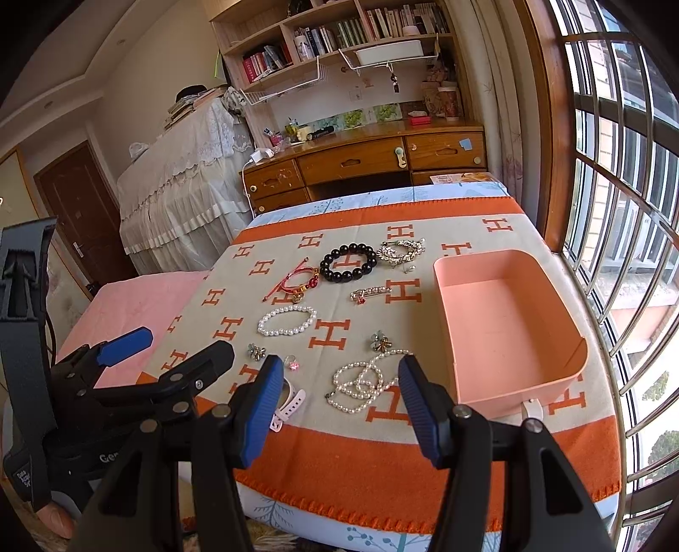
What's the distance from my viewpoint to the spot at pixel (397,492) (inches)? 6.3 inches
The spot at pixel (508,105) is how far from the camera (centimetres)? 61.5 centimetres
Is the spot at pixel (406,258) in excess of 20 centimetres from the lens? yes
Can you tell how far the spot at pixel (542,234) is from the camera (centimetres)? 72.5 centimetres
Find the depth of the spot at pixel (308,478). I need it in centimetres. 18.7 centimetres
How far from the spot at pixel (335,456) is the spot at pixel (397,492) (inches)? 2.6 inches
